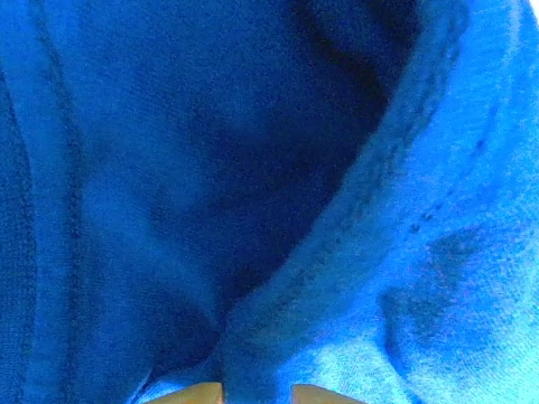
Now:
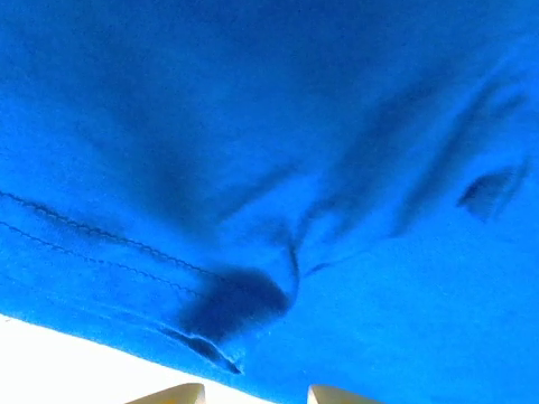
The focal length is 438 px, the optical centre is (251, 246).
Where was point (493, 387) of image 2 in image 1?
out of view
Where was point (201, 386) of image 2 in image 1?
on the gripper
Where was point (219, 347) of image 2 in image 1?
out of view
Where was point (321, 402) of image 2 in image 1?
on the gripper
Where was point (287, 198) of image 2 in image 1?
out of view
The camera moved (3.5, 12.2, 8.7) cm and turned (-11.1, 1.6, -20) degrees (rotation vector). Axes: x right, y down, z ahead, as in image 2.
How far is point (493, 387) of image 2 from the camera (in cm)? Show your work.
Match in image 1: out of view, so can't triangulate
Depth ~ 20.1 cm
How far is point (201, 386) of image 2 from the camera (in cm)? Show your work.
Match in image 1: it moves with the camera, so can't triangulate
Depth ~ 8.8 cm
